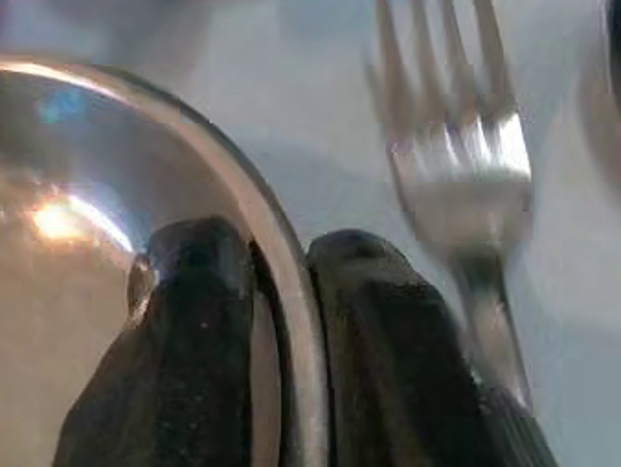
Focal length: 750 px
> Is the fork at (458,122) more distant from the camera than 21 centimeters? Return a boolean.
false
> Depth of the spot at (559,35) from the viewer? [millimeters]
143 millimeters
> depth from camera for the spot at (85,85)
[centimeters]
13.0 centimeters
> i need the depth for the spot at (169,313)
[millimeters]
77 millimeters
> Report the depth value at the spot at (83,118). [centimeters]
13.3 centimeters
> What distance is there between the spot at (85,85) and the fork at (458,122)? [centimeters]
6.8 centimeters
